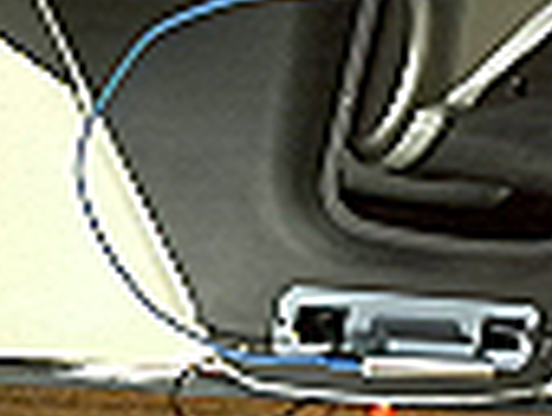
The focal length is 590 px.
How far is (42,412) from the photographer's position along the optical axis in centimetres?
76.4

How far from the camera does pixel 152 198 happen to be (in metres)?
0.376

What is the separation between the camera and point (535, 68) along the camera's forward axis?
281 mm

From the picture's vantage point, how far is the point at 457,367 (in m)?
0.419

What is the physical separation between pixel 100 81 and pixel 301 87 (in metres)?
0.122

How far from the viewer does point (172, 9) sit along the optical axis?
358mm

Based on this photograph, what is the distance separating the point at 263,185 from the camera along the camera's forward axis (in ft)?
1.262

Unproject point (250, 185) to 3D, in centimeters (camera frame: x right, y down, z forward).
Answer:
(-1.7, -1.5, 38.4)

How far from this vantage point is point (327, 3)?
14.25 inches

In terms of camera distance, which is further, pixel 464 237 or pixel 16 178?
pixel 16 178

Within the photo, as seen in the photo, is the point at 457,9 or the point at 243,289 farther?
the point at 243,289

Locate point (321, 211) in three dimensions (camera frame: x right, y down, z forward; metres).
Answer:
(0.030, 0.002, 0.390)

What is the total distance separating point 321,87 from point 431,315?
0.194 m

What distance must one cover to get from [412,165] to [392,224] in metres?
0.059

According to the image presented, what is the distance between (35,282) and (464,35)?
0.591 meters

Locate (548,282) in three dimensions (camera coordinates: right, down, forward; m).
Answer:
(0.220, 0.060, 0.471)

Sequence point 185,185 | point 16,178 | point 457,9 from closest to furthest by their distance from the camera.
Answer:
point 457,9 < point 185,185 < point 16,178

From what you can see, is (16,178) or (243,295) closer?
(243,295)

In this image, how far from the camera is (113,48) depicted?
0.355 metres

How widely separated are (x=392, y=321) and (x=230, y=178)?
0.525 feet

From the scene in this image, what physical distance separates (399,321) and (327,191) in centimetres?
12.4

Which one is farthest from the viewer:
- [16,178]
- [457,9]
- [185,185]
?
[16,178]

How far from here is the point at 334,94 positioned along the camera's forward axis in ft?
1.195
